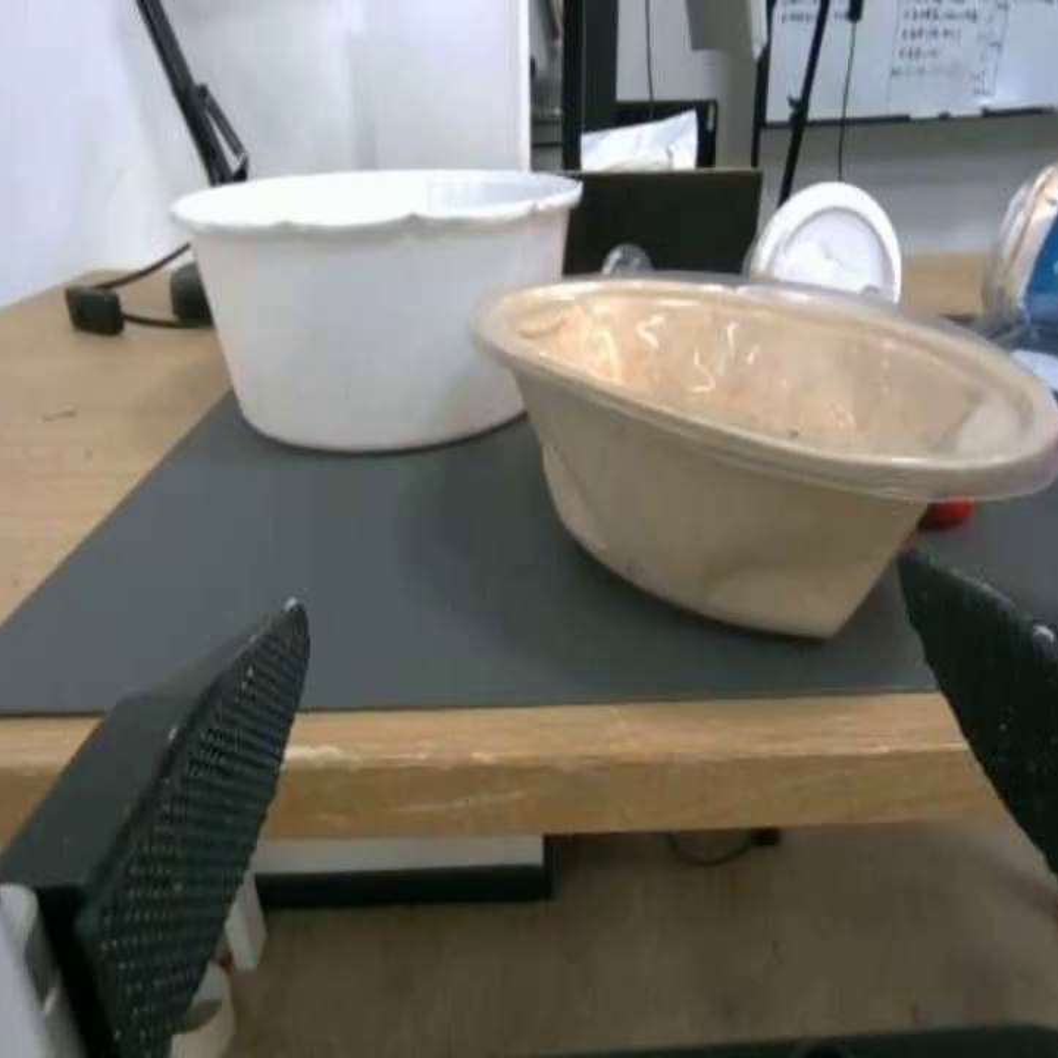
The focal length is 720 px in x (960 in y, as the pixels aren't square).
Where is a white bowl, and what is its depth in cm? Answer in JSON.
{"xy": [753, 443], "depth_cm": 18.5}
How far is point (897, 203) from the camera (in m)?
2.61
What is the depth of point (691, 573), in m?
0.23
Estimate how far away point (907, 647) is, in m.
0.24
